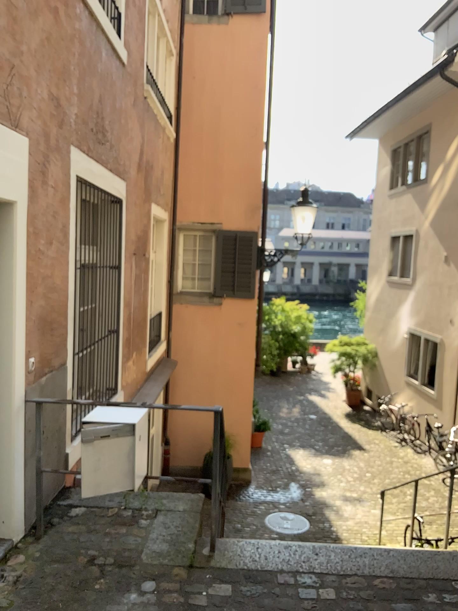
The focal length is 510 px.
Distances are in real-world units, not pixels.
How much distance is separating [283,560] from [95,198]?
10.5 feet

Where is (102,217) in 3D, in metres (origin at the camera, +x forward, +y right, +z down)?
(4.65, -1.15, -0.78)

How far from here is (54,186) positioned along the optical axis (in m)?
3.49

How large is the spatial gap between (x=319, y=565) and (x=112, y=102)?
4.14 metres

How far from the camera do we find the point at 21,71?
288cm

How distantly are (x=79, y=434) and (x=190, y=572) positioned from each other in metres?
1.02

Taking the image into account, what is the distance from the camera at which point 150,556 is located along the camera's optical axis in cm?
304

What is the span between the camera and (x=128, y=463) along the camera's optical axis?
286 centimetres

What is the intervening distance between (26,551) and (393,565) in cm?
220

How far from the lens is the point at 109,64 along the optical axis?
185 inches

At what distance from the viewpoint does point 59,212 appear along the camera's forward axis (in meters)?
3.58

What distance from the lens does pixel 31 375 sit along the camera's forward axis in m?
3.25

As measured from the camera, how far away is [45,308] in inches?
135

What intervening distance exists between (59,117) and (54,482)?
257 cm

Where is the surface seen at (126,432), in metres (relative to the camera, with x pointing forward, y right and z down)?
(2.84, -0.57, 0.71)

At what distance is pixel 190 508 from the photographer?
362cm

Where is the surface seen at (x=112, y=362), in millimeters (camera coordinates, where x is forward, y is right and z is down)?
(4895, -1123, 563)
